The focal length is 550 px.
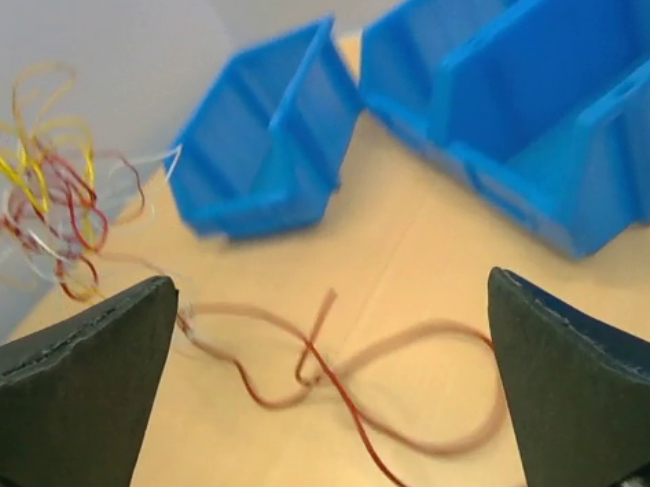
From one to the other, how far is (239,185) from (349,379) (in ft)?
1.010

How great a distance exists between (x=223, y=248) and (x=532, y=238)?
0.333m

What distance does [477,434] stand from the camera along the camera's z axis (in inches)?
12.89

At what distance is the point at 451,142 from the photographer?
1.411 feet

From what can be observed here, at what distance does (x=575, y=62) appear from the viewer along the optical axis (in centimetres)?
43.5

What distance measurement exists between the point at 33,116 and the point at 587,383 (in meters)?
0.831

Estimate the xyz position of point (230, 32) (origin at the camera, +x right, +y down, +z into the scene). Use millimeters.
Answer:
(-171, -381, 967)

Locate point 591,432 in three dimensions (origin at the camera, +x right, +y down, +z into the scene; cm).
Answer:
(4.3, 3.0, 8.6)

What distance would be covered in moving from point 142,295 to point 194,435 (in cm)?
35.0

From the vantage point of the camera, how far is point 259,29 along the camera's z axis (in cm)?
94.4

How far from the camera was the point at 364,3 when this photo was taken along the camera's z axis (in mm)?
779

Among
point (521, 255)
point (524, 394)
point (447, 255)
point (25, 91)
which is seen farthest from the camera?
point (25, 91)

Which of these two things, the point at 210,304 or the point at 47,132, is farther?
the point at 47,132

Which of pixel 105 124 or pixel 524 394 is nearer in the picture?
pixel 524 394

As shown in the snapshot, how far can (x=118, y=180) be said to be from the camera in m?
0.856

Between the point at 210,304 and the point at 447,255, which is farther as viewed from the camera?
the point at 210,304

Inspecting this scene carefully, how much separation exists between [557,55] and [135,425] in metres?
0.427

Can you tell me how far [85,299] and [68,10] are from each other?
0.422m

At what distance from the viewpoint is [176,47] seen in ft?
2.942

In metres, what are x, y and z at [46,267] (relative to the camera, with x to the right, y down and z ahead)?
(-0.398, 0.034, 0.792)

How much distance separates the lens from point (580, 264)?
366 mm

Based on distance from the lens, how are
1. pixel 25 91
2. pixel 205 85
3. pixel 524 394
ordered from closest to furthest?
pixel 524 394 < pixel 25 91 < pixel 205 85

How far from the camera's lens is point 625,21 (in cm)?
43.5
